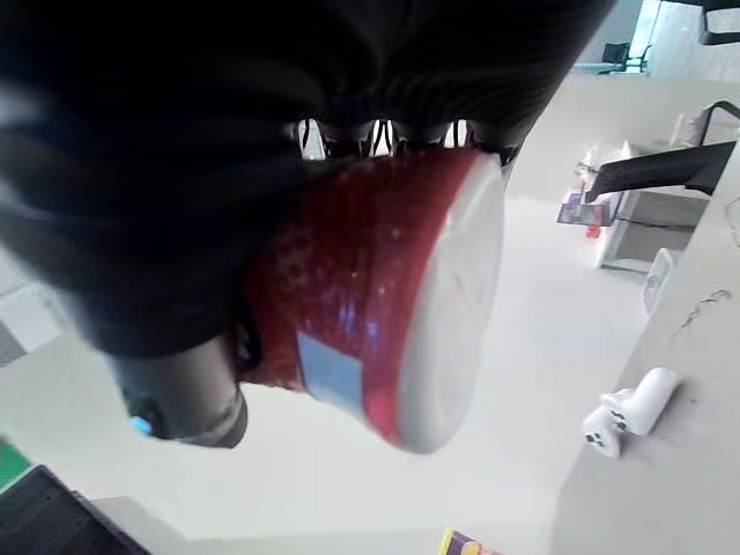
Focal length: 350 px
est. distance the gum located at (382, 313) to the spot at pixel (199, 456) = 1090 mm
the spot at pixel (613, 448) or the gum located at (382, 313) farther away = the spot at pixel (613, 448)
sensor-to-spot at pixel (199, 456) distance = 953 mm
the spot at pixel (624, 503) distance from lens = 458 mm
the spot at pixel (281, 228) vs the spot at pixel (138, 526) nearer = the spot at pixel (281, 228)
distance camera to the spot at pixel (476, 246) = 78 mm
sensor-to-spot at pixel (80, 322) distance = 60 mm
estimated 3D distance, the spot at pixel (613, 448) to the spot at pixel (138, 526) = 1024 mm
